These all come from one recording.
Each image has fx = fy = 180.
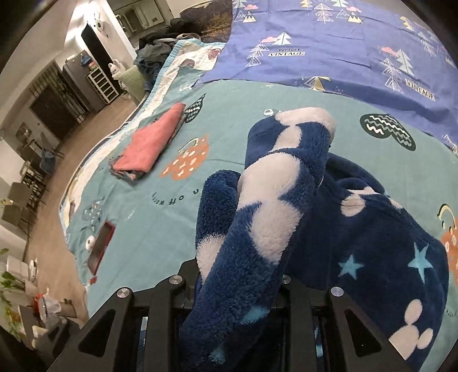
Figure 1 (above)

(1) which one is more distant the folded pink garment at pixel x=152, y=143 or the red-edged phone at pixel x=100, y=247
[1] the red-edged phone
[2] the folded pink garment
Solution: [2] the folded pink garment
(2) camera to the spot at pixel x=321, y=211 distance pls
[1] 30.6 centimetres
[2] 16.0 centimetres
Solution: [2] 16.0 centimetres
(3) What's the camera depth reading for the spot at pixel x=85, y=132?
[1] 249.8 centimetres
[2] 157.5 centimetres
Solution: [1] 249.8 centimetres
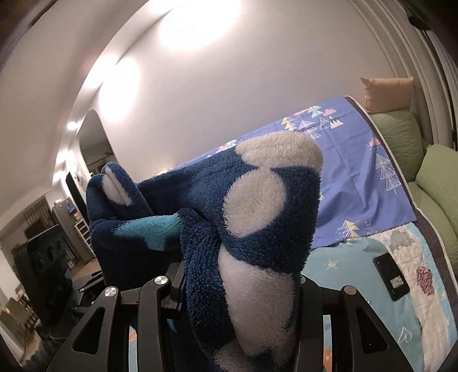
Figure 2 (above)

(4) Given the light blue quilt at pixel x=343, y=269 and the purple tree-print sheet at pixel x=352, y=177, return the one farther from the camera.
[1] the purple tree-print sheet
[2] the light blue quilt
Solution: [1] the purple tree-print sheet
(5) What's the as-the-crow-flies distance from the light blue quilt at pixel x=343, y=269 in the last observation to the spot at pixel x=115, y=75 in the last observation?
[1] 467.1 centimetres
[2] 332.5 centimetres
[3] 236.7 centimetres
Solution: [3] 236.7 centimetres
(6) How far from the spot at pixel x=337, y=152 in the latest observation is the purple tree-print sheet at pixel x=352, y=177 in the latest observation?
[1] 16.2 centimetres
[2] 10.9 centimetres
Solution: [1] 16.2 centimetres
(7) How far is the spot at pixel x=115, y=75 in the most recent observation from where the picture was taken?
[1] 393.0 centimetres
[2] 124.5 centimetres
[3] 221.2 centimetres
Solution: [2] 124.5 centimetres
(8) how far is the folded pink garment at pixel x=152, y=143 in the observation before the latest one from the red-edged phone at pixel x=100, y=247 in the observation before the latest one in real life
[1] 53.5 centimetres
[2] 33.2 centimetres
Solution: [2] 33.2 centimetres
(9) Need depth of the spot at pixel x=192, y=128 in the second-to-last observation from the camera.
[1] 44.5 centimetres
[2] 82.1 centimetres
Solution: [1] 44.5 centimetres
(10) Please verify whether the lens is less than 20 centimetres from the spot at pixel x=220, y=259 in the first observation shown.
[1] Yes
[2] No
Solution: [1] Yes
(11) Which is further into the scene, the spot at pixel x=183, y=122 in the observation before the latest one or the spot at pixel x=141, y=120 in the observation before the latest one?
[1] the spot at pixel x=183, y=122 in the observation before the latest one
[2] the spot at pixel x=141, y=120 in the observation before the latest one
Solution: [2] the spot at pixel x=141, y=120 in the observation before the latest one
